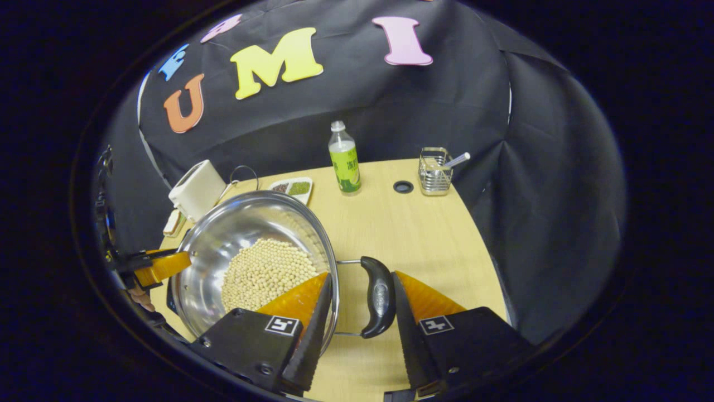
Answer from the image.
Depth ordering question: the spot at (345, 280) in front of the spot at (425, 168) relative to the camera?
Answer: yes
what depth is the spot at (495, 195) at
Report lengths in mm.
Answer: That's 742mm.
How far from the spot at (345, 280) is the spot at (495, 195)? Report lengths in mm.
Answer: 890mm
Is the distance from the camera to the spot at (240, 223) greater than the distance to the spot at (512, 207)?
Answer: no
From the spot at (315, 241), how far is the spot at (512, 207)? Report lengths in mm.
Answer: About 884mm, straight-line.
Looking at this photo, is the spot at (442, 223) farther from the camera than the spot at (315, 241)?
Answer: yes
